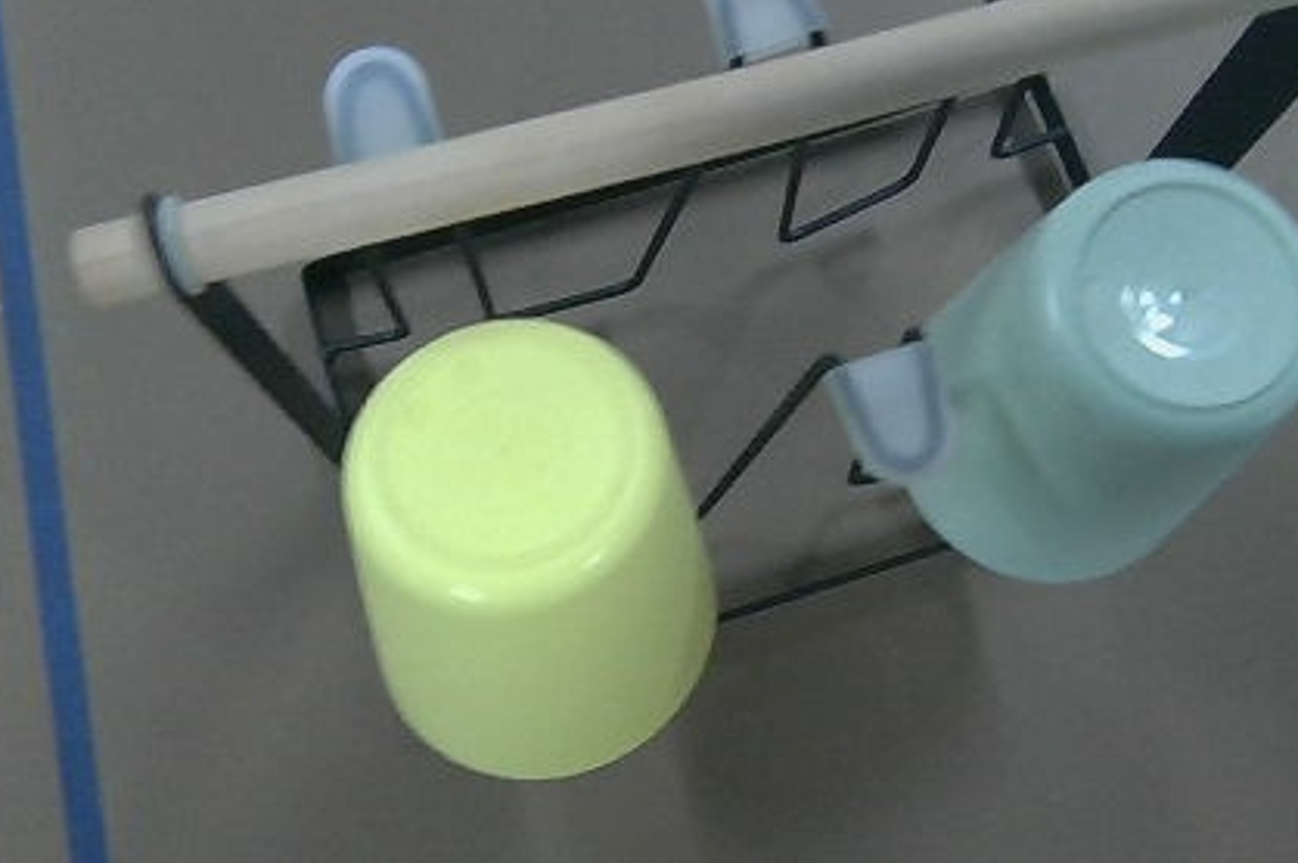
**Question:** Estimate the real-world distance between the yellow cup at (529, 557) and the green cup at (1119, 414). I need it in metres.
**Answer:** 0.108 metres

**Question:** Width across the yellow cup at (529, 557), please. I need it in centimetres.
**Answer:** 6.3 centimetres

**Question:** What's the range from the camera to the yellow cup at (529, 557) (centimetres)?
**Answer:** 24.7 centimetres

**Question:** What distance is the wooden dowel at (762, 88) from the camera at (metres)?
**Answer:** 0.245 metres

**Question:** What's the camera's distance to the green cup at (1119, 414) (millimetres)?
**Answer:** 259 millimetres

